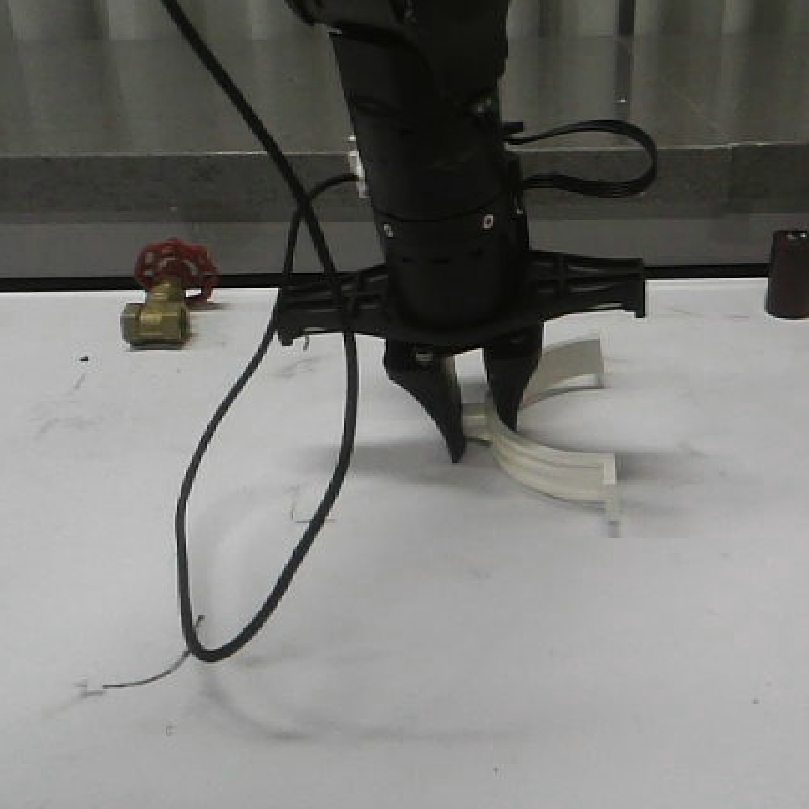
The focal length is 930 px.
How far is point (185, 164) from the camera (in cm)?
62.0
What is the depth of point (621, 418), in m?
0.482
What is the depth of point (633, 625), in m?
0.341
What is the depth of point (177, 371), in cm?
53.8
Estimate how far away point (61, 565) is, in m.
0.377
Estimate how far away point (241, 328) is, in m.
0.595
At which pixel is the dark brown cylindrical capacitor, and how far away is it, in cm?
(796, 254), 57.4 cm
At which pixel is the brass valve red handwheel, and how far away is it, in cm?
(179, 273), 59.9 cm
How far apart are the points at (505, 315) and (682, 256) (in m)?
0.309
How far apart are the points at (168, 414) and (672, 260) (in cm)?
35.9
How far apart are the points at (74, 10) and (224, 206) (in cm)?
80.1
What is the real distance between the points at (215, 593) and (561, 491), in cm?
14.9
